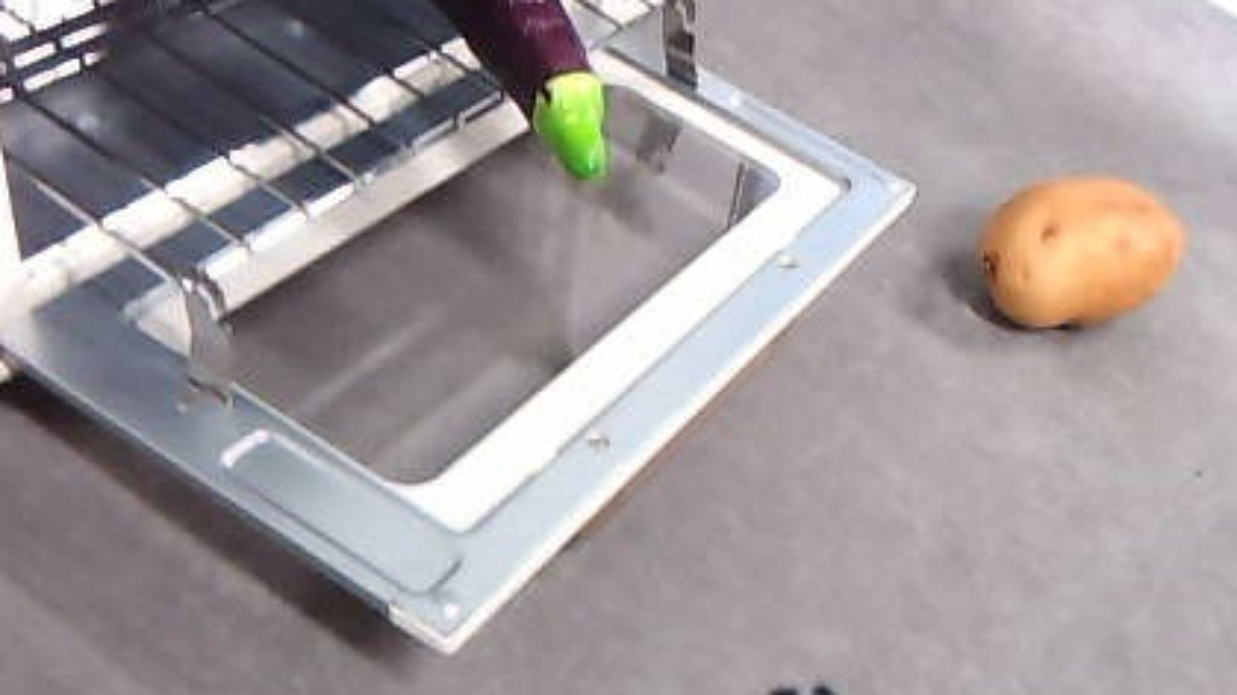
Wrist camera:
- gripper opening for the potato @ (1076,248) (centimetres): 6.1
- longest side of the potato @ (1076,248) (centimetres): 8.7
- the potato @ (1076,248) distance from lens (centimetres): 54.9
